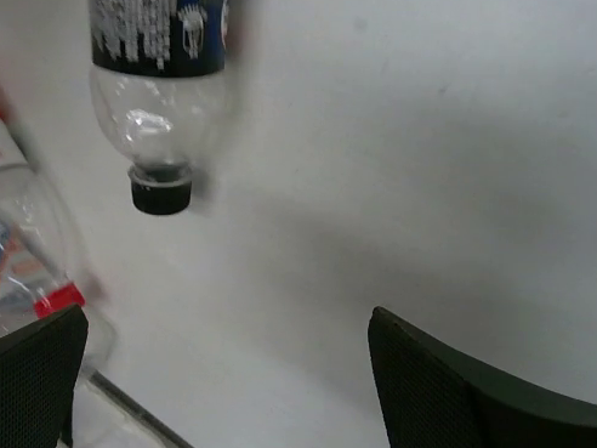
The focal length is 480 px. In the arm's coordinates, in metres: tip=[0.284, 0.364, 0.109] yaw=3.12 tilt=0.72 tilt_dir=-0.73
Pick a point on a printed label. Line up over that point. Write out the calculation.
Printed label: pixel (158, 16)
Spot straight below the gripper: (344, 227)
Gap right in the image ≈ -0.058 m
Gap up in the image ≈ 0.087 m
Image right, in the arm's axes = (cos(yaw), sin(yaw)) = (cos(3.12), sin(3.12)) = (-1.000, 0.022)
Image up, in the arm's axes = (-sin(yaw), cos(yaw)) = (-0.022, -1.000)
Move = gap right × image right + gap up × image up = -0.058 × (-1.000, 0.022) + 0.087 × (-0.022, -1.000) = (0.056, -0.088) m
Target = tip + move = (0.284, 0.364) + (0.056, -0.088) = (0.340, 0.276) m
Distance to move = √(0.056² + (-0.088)²) = 0.104 m
Already lined up (within 0.02 m)? 0.104 ≥ 0.02, so no
